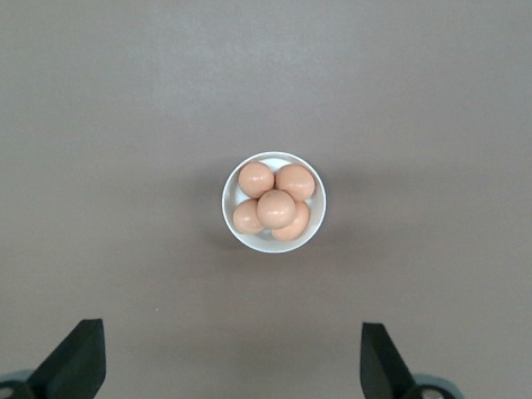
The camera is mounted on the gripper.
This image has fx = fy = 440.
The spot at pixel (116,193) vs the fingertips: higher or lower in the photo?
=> higher
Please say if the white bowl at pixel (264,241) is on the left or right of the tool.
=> right
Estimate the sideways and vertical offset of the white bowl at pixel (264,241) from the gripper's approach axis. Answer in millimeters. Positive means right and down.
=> [13, 65]
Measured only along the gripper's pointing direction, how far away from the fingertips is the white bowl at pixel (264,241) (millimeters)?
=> 357
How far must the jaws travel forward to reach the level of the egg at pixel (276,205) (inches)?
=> 12.7
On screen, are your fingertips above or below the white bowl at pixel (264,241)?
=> below
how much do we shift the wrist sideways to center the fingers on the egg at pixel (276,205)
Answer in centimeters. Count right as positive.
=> 2.6
